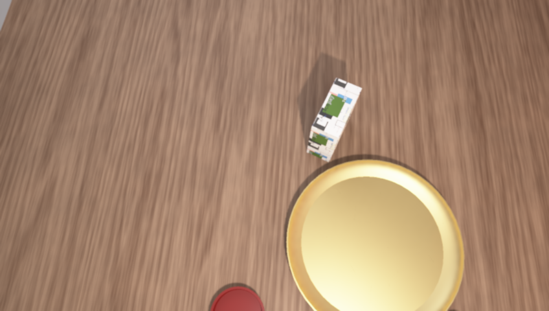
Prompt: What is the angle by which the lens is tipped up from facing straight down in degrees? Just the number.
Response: 19

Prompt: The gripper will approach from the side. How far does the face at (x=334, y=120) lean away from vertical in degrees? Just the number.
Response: 90

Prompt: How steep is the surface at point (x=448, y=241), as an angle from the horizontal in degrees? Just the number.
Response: 27

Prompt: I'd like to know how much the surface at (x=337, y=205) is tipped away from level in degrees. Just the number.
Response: 0

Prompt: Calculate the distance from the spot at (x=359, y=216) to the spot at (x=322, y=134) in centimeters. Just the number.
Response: 14.1

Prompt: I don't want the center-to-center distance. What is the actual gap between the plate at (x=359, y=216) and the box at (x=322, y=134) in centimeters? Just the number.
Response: 1.4

